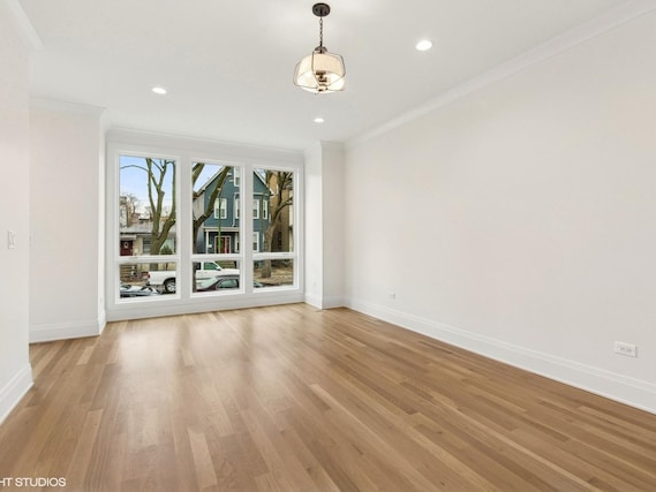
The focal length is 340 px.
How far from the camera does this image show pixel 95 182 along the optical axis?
4447 millimetres

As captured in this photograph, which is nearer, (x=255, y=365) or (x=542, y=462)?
(x=542, y=462)

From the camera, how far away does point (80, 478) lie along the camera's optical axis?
5.90 feet

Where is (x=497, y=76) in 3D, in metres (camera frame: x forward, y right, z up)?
(3.37, 1.69, 1.68)

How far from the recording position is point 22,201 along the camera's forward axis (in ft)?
9.23

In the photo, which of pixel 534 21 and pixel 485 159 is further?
pixel 485 159

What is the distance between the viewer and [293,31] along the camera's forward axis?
9.20 ft

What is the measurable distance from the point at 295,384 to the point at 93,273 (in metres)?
3.20

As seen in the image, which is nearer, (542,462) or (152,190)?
(542,462)

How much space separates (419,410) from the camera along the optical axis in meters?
2.44

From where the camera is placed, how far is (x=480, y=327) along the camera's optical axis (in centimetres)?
361

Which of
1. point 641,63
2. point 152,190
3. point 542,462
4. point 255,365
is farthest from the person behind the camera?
point 152,190

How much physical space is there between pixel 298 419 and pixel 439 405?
1042 millimetres

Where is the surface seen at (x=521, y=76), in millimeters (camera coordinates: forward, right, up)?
(3173, 1824, 1591)

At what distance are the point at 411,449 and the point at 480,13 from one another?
305 centimetres

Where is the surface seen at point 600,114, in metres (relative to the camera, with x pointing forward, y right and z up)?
(2.61, 2.13, 1.02)

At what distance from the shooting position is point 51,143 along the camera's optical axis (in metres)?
4.23

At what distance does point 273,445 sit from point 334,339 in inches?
85.5

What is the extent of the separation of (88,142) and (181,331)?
8.69 feet

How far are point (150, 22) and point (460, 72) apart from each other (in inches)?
110

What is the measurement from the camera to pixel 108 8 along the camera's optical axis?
2.56 metres

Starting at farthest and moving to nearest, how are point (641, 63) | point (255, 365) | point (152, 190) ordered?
point (152, 190), point (255, 365), point (641, 63)

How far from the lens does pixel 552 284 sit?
2948 millimetres
